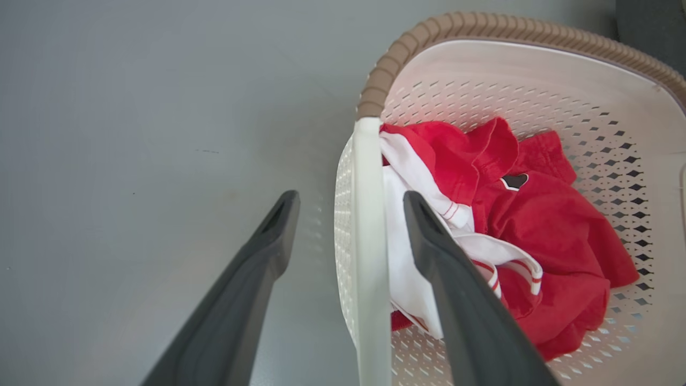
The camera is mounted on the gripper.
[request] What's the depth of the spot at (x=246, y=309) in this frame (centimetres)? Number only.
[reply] 6.3
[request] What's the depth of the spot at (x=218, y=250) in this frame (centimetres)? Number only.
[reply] 24.9
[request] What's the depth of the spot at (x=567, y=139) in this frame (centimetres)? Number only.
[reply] 22.9
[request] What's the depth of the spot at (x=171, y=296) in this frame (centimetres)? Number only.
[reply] 24.0
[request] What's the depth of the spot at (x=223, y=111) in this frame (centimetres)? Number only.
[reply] 26.8
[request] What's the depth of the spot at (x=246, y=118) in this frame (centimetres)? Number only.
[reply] 26.8
